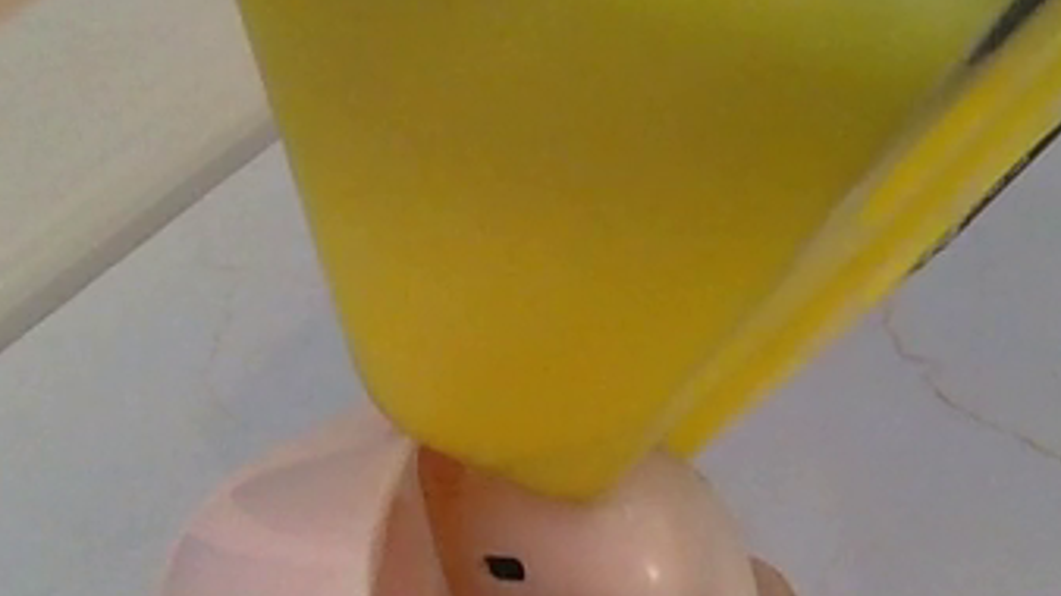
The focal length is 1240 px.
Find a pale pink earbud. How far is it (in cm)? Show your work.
Position in the image: (623, 575)
Endpoints: (449, 577), (746, 555)
Span in the image = √((746 - 449)² + (577 - 555)²) = 298 px
True span ≈ 1.7 cm
Depth = focal length × true span / span in the image = 1240 × 1.7 / 298 = 7.1 cm
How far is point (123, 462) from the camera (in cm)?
46.3
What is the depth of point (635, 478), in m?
0.069
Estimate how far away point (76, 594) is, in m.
0.407
